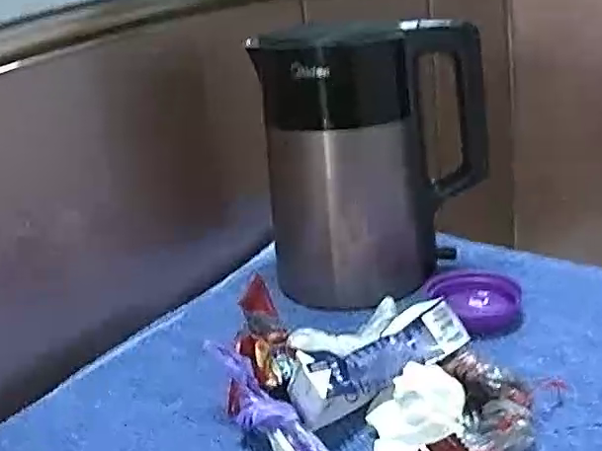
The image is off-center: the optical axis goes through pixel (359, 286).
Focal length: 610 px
Query: How is the kettle positioned relative to the camera? Give its x, y, z in mm, where the axes are x right, y down, z forward.
Result: (-1, -76, 498)
